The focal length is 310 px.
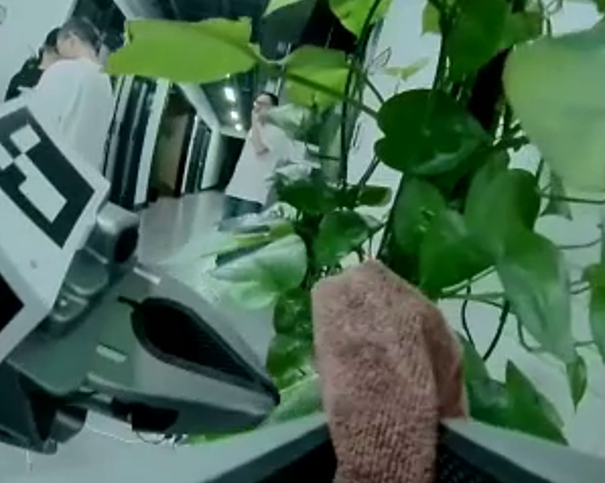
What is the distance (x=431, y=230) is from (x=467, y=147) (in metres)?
0.125

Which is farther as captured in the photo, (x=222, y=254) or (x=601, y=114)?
(x=222, y=254)

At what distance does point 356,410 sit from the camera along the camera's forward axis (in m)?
0.079

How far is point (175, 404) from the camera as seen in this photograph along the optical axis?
133 millimetres

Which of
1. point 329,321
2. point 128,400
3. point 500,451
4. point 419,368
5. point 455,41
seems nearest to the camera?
point 500,451

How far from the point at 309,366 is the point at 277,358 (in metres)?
0.036

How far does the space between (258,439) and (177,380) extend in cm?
7.6

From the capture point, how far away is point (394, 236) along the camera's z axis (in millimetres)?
247

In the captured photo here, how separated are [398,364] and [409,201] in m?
0.192

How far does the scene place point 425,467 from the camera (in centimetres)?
7.0

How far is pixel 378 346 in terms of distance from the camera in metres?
0.087

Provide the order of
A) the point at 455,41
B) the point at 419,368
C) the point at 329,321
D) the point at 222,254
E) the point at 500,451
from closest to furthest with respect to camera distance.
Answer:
1. the point at 500,451
2. the point at 419,368
3. the point at 329,321
4. the point at 455,41
5. the point at 222,254

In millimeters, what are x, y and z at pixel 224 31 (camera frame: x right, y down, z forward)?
(-97, -233, 319)

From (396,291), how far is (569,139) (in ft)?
0.255

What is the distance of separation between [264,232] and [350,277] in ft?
0.707

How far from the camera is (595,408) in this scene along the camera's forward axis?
304 millimetres

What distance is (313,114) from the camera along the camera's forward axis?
369 mm

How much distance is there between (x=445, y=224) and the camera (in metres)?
0.182

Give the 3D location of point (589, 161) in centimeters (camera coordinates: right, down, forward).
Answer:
(9.8, -3.1, 7.6)

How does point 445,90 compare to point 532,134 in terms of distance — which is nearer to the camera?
point 532,134

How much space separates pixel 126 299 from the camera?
0.155m

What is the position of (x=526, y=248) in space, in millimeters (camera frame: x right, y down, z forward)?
(149, 3, 169)

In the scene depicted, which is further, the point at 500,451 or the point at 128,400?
the point at 128,400
